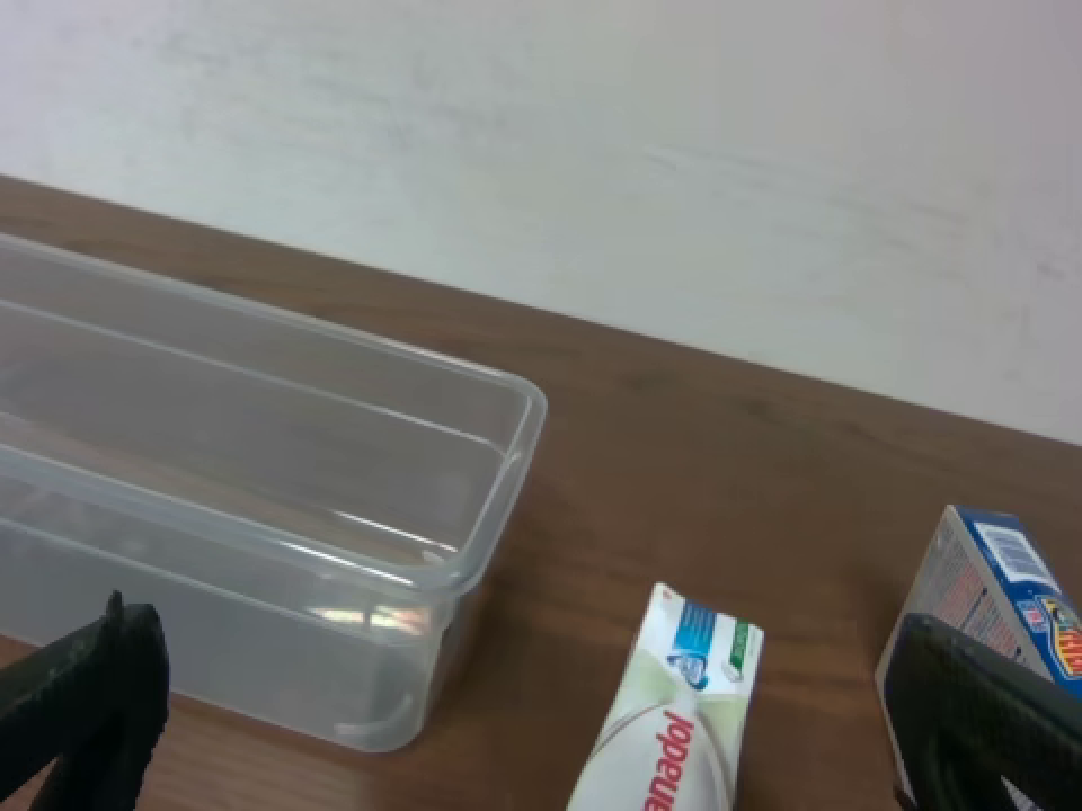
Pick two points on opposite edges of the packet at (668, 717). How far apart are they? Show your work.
Real size ≈ 4.7 cm
Edges: (616, 697), (739, 745)
Size in pixels = √((739 − 616)² + (745 − 697)²) = 132 px
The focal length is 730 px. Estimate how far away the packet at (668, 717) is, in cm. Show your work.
Depth = focal length × real size / size in pixels = 730 × 4.7 / 132 = 26.0 cm
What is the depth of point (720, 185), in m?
0.554
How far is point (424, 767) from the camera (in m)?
0.260
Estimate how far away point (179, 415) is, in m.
0.356
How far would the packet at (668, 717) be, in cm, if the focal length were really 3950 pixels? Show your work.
Depth = focal length × real size / size in pixels = 3950 × 4.7 / 132 = 140.6 cm
